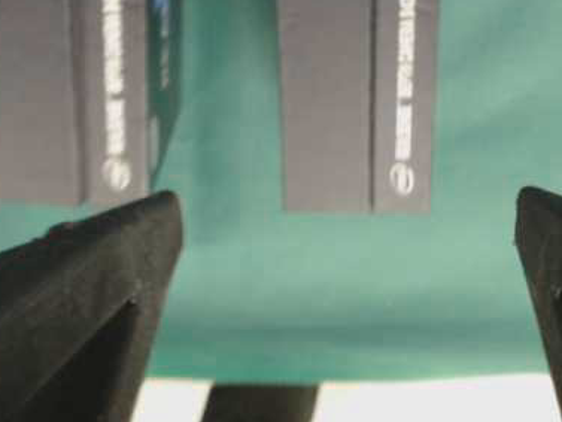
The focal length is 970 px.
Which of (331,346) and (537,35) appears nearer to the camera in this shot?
(537,35)

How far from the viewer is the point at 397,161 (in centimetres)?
32.7

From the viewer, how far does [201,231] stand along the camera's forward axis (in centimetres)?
44.9

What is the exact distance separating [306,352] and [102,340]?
346 mm

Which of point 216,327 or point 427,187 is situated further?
point 216,327

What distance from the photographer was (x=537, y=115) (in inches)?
16.14

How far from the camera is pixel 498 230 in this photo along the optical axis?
438mm

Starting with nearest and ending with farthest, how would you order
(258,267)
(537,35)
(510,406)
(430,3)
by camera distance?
(430,3) → (537,35) → (258,267) → (510,406)

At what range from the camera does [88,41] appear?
31.1cm

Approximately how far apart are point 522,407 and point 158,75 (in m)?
1.243

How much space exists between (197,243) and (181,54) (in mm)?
95

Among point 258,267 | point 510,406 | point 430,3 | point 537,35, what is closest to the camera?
point 430,3

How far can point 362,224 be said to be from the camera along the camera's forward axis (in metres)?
0.442

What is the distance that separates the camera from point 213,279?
461mm

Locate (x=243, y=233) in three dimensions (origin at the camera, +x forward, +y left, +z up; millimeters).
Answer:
(448, 17, -10)

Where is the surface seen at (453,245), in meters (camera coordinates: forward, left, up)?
(0.444, -0.080, -0.016)

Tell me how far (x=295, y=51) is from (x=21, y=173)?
0.103 metres

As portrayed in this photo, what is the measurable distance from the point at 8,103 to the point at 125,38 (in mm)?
46

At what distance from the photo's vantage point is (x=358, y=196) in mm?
335

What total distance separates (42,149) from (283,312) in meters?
0.173

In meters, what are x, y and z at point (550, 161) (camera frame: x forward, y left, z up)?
(0.420, -0.119, 0.022)

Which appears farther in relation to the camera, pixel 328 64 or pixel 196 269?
pixel 196 269

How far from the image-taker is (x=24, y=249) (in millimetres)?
126
